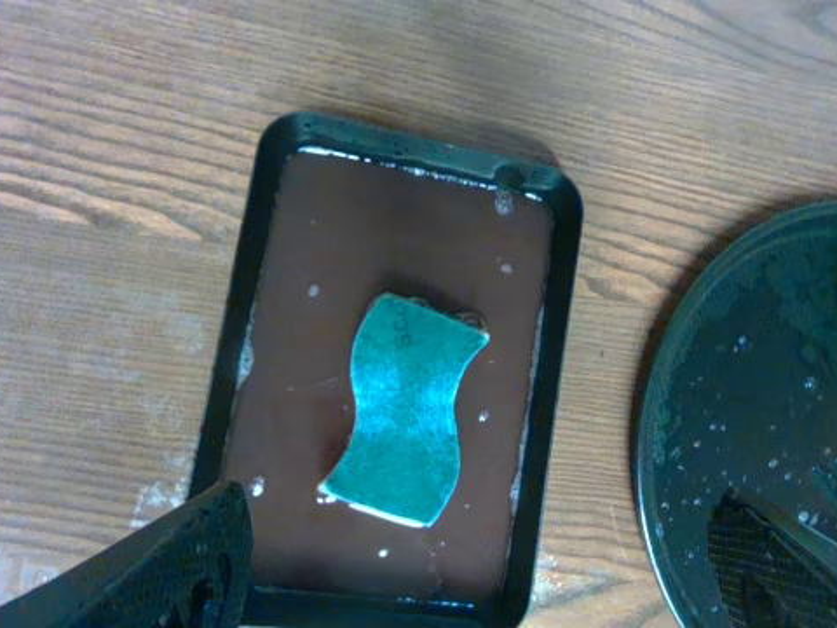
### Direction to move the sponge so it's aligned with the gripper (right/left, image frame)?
right

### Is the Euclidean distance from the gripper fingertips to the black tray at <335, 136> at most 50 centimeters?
yes

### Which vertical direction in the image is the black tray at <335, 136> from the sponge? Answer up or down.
up

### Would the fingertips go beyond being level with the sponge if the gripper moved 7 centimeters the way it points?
no

